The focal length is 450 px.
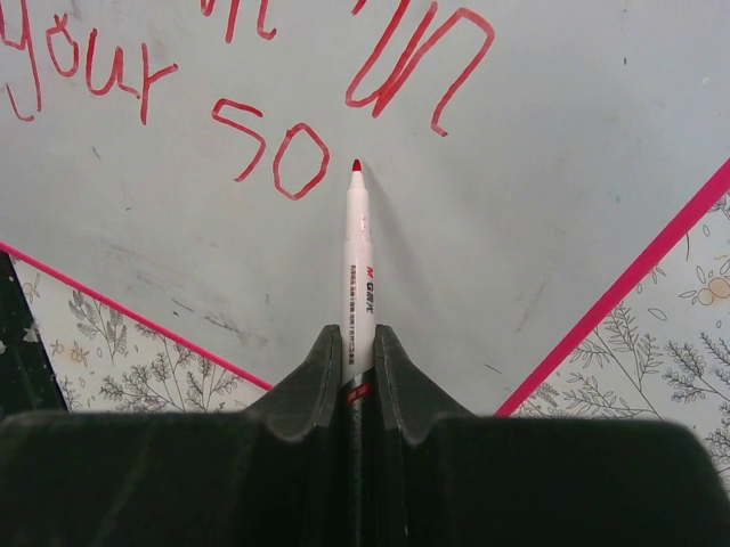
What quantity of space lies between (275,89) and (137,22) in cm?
6.1

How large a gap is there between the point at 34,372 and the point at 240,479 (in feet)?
1.185

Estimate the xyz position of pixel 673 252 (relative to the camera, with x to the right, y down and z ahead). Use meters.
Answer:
(0.188, -0.016, 0.270)

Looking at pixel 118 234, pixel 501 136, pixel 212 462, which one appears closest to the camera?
pixel 212 462

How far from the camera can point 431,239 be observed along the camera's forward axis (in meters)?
0.173

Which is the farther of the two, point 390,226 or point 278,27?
point 390,226

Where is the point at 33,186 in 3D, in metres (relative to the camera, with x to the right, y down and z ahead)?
(-0.181, -0.050, 0.241)

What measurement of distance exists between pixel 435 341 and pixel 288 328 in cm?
7.8

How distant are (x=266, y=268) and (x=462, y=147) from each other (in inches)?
4.31

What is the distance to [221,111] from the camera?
0.577 ft

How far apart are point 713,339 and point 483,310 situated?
0.176 m

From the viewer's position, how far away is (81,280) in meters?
0.276

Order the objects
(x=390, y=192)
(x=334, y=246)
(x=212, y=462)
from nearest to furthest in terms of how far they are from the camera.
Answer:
(x=212, y=462)
(x=390, y=192)
(x=334, y=246)

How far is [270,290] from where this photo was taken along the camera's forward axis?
221 mm

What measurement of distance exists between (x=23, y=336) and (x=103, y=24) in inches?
9.69

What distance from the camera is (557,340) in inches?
7.02

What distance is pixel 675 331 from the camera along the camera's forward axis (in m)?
0.263

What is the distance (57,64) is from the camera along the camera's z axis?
0.627 feet

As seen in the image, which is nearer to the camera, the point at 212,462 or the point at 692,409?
the point at 212,462

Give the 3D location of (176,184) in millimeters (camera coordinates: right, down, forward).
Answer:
(-87, -43, 205)

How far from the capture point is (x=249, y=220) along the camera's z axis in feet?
0.661

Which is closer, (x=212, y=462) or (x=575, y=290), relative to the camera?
(x=212, y=462)

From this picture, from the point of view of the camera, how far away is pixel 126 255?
247mm
